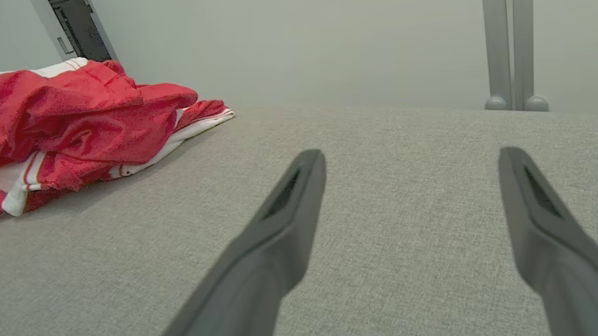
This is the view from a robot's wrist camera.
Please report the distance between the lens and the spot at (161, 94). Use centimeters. Maybe 51 cm.
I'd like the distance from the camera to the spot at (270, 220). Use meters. 0.09 m, roughly.
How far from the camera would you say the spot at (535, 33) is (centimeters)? Its depth is about 61 cm.
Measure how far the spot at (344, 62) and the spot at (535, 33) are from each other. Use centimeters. approx 36 cm
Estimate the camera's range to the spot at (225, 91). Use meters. The camera is 1.08 m from the spot at (225, 91).
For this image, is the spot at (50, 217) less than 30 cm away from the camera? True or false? false
